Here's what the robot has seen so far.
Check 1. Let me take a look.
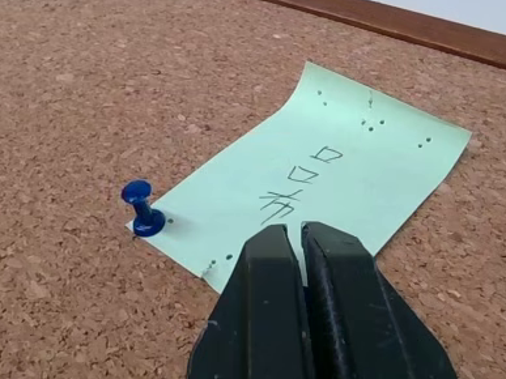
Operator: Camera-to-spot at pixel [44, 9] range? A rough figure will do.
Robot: approx. 21 cm
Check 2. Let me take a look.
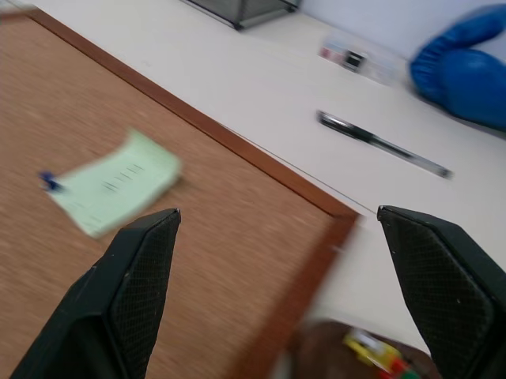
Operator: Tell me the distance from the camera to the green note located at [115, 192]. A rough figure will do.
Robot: approx. 20 cm
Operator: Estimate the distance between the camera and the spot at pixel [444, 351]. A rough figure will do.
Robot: approx. 7 cm
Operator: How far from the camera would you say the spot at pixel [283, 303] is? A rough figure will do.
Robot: approx. 18 cm
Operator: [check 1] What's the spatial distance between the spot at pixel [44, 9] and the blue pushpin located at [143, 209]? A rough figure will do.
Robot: approx. 13 cm
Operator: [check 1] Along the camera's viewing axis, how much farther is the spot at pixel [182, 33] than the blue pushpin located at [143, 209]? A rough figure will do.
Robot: approx. 7 cm
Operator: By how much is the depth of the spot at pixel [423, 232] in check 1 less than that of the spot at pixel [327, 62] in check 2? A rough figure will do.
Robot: 33 cm
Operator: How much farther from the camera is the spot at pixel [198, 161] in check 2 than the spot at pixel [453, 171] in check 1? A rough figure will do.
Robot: 10 cm
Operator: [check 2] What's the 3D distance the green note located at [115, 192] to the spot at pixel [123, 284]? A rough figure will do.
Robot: approx. 15 cm
